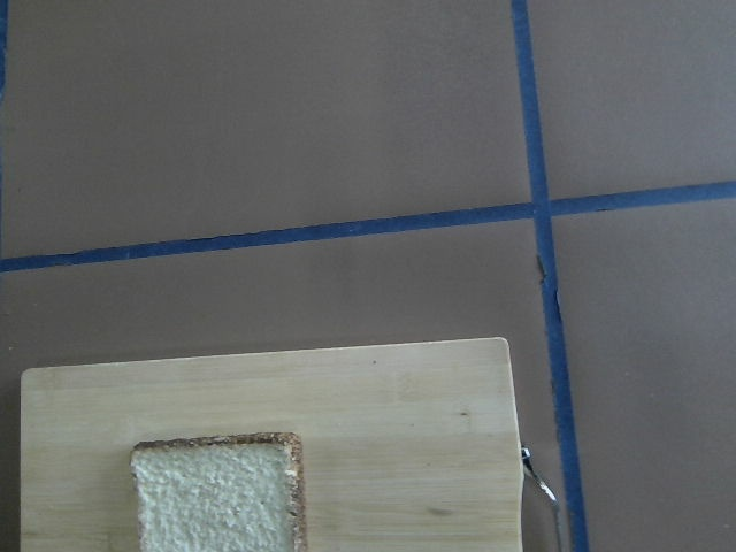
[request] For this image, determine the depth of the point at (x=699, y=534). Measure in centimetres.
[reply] 30.2 cm.
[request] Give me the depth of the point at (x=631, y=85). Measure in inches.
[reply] 13.3 in.
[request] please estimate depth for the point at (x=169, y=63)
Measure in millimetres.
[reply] 401 mm.
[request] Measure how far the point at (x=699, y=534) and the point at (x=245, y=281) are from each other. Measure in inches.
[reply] 12.5 in.
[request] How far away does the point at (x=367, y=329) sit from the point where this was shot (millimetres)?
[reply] 350 mm.
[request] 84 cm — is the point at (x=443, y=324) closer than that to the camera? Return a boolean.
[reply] True
